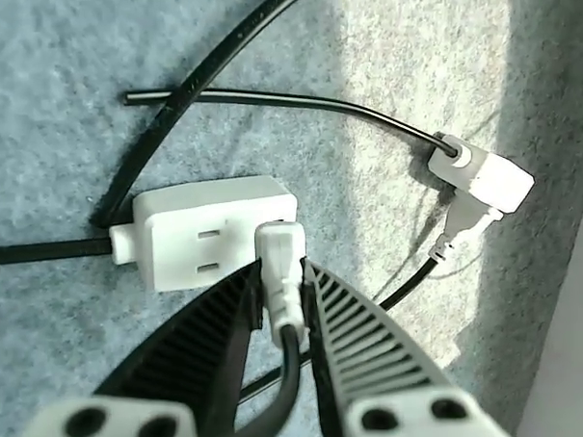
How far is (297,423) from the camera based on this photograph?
24.6 centimetres

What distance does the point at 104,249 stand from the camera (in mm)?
133

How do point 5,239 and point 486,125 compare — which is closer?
point 5,239

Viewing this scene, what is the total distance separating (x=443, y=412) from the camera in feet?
0.254

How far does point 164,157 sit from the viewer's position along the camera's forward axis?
0.133 meters

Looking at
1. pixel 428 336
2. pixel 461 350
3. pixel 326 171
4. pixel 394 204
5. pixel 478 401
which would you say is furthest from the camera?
pixel 478 401

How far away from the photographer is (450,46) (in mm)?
180

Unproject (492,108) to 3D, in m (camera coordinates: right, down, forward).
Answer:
(0.100, -0.055, 0.216)

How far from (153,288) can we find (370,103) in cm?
10.4

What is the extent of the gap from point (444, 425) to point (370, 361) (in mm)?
19

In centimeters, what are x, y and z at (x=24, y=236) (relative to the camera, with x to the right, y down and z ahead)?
(-7.4, 0.5, 12.1)

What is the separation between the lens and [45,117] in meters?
0.111

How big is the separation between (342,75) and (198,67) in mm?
56

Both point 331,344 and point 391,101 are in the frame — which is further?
point 391,101

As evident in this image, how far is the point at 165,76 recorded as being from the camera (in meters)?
0.122

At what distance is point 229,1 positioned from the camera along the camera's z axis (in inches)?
4.79

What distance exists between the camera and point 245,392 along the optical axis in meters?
0.207

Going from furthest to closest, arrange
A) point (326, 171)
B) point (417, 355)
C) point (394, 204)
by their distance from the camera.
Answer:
1. point (394, 204)
2. point (326, 171)
3. point (417, 355)

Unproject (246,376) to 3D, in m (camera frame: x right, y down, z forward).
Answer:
(-0.021, 0.074, 0.203)

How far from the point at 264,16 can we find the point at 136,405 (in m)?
0.102

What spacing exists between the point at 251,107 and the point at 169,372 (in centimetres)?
8.6

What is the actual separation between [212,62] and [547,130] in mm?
221

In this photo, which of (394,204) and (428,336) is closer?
(394,204)
